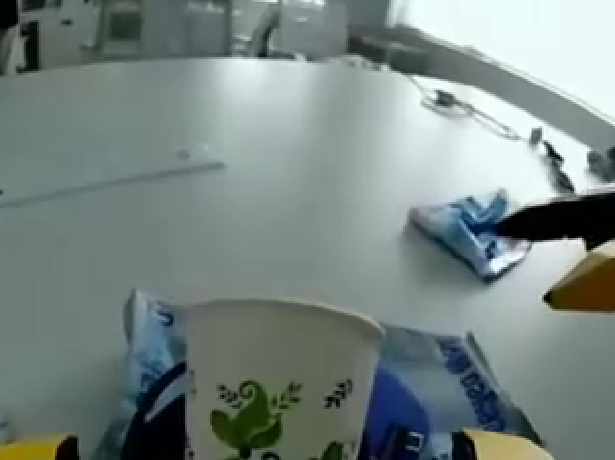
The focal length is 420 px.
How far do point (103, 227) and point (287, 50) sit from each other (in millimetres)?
1897

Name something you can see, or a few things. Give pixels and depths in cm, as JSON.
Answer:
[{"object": "paper cup", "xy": [278, 425], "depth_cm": 11.2}]

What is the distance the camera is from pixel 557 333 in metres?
0.311

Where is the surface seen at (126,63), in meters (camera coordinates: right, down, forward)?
(-0.388, -0.379, 0.814)

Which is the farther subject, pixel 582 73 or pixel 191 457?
pixel 582 73

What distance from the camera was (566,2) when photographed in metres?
1.658

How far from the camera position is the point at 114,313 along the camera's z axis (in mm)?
228

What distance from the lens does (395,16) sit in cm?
249.4

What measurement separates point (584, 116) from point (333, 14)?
143.9 centimetres

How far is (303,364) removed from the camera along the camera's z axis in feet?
0.391

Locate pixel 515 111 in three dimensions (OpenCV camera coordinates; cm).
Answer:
(83.9, -48.2, 147.6)

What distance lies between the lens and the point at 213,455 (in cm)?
11.1

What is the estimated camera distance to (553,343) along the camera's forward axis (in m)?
0.297

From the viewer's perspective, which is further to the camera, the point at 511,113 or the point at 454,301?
the point at 511,113

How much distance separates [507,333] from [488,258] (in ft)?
0.294

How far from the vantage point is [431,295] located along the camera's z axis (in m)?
0.314

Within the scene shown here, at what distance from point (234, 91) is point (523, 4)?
2050mm

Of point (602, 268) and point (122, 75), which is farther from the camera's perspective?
point (122, 75)
